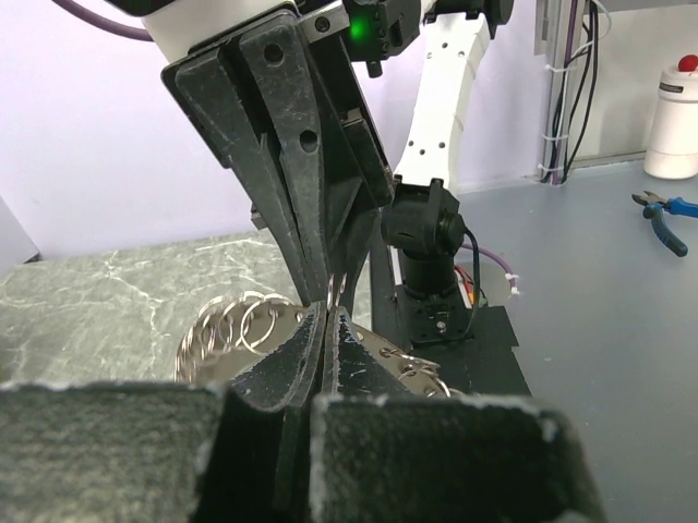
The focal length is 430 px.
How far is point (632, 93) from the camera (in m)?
0.745
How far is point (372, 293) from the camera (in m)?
0.579
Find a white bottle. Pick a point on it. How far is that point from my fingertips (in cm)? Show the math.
Where the fingertips would meet: pixel (330, 314), depth ≈ 14.9 cm
White bottle: pixel (672, 147), depth ≈ 65.9 cm
Ahead = object depth - fingertip depth = 65.9 - 14.9 = 51.0 cm
Right of the fingertips ≈ 51.3 cm
Down from the fingertips ≈ -20.0 cm
Straight-line distance = √(ahead² + right² + down²) = √(51.0² + 51.3² + (-20.0)²) = 75.1 cm
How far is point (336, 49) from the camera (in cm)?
17.9
